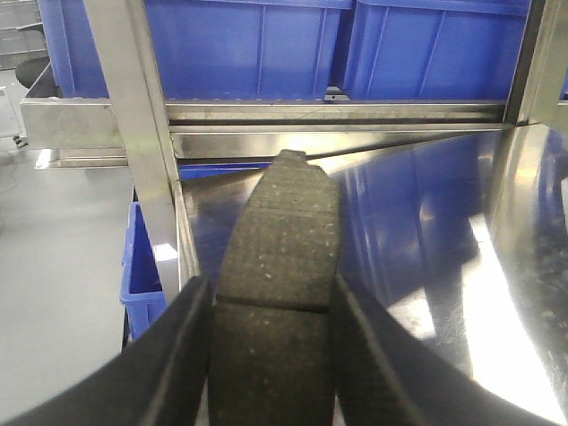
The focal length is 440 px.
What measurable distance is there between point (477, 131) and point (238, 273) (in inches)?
28.30

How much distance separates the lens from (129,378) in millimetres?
71

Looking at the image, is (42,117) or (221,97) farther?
(221,97)

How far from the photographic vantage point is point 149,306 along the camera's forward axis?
86.3 cm

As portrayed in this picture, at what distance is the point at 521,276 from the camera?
44.8 cm

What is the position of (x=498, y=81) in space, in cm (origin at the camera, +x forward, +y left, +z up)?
(79.5, -38.2, 23.5)

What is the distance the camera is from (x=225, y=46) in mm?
688

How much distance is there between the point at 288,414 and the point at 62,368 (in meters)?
1.440

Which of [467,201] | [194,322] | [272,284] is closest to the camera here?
[194,322]

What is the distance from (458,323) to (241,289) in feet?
1.092

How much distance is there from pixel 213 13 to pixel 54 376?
3.818ft

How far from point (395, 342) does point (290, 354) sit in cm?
4.4

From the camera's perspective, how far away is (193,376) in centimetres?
9.4

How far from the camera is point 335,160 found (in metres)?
0.675

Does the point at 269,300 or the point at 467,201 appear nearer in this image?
the point at 269,300

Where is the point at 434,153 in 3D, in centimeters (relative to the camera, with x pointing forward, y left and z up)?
(67.2, -22.6, 9.0)

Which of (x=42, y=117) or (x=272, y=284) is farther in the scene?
(x=42, y=117)

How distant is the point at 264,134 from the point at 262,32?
0.567ft

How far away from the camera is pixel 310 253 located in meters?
0.123

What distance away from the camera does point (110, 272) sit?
168.3 cm

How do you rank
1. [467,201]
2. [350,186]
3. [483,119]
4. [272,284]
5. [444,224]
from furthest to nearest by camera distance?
[483,119]
[350,186]
[467,201]
[444,224]
[272,284]

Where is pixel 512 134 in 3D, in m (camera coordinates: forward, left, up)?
(0.716, -0.365, 0.127)

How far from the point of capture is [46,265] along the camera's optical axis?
173.1 cm
